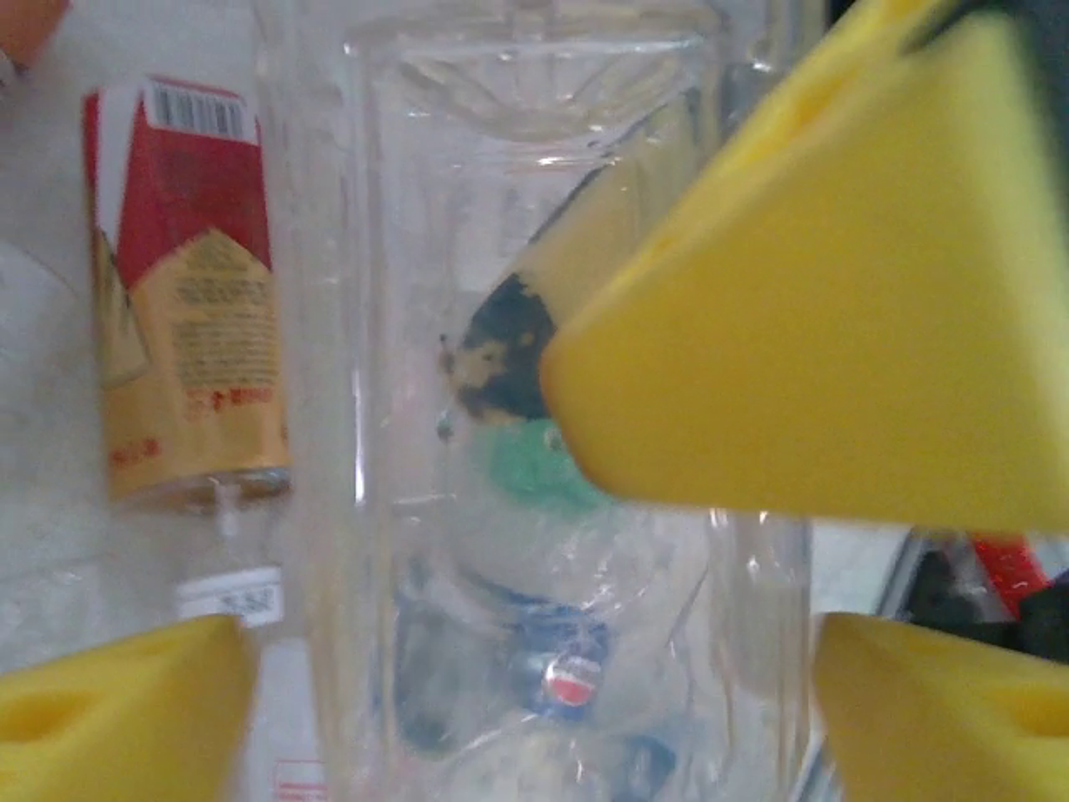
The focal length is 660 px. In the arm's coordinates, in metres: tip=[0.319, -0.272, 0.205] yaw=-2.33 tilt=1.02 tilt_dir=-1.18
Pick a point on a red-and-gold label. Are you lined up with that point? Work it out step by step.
Red-and-gold label: at (184, 301)
Going straight down, the gripper lands at: (243, 687)
Error right in the image ≈ -0.050 m
Error up in the image ≈ 0.106 m
Image right, in the arm's axes = (cos(yaw), sin(yaw)) = (cos(-2.33), sin(-2.33)) = (-0.688, -0.725)
Image up, in the arm's axes = (-sin(yaw), cos(yaw)) = (0.725, -0.688)
Move = error right × image right + error up × image up = -0.050 × (-0.688, -0.725) + 0.106 × (0.725, -0.688) = (0.111, -0.037) m
New position = tip + move = (0.319, -0.272) + (0.111, -0.037) = (0.430, -0.309) m
Length of the move = √(0.111² + (-0.037)²) = 0.117 m
Lined up (within 0.02 m)? 0.117 ≥ 0.02, so no
